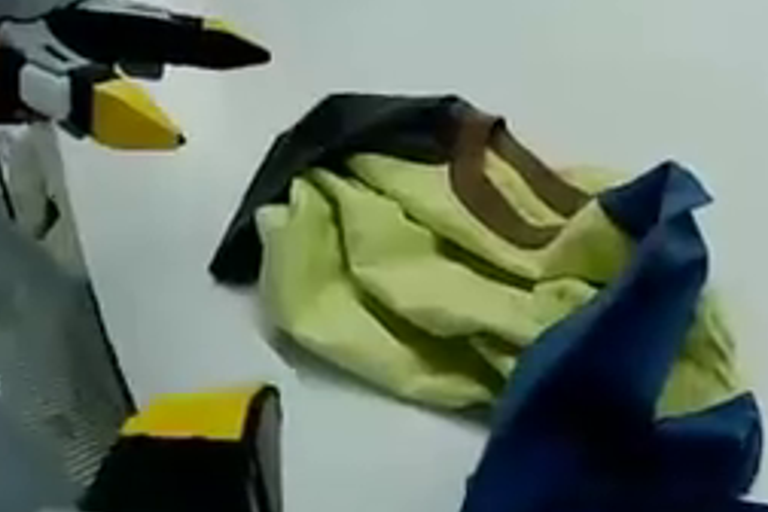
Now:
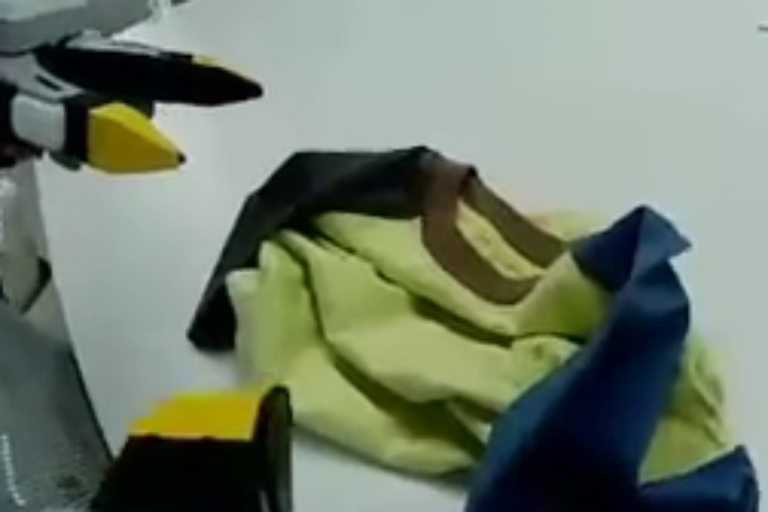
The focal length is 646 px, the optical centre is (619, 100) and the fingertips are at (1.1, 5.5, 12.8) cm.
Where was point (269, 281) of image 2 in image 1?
[298, 217]
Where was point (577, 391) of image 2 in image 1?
[597, 332]
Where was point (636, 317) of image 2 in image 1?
[659, 263]
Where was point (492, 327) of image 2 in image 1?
[515, 270]
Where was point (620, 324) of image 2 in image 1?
[643, 269]
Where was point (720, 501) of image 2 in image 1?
[728, 440]
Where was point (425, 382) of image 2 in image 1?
[449, 316]
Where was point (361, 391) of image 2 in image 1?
[384, 326]
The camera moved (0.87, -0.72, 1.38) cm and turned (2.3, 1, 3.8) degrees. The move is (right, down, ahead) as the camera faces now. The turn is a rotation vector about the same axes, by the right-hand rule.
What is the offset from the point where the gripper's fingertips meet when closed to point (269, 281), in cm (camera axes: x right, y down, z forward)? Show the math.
In image 1: (298, 217)
Lens distortion: too large to triangulate
Estimated depth ≈ 25.6 cm
Right of the camera ≈ -16.0 cm
Down from the camera ≈ 8.3 cm
Offset = (right, down, depth) - fingertips = (-16.0, 8.3, 25.6) - (1.1, 5.5, 12.8) = (-17.1, 2.8, 12.8) cm
Is that point where the fingertips would close? no
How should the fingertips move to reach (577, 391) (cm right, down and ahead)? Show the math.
In image 1: (597, 332)
Lens distortion: too large to triangulate
Estimated depth ≈ 16.5 cm
Right of the camera ≈ -1.2 cm
Down from the camera ≈ 8.0 cm
Offset = (right, down, depth) - fingertips = (-1.2, 8.0, 16.5) - (1.1, 5.5, 12.8) = (-2.3, 2.5, 3.7) cm
Is that point where the fingertips would close? no
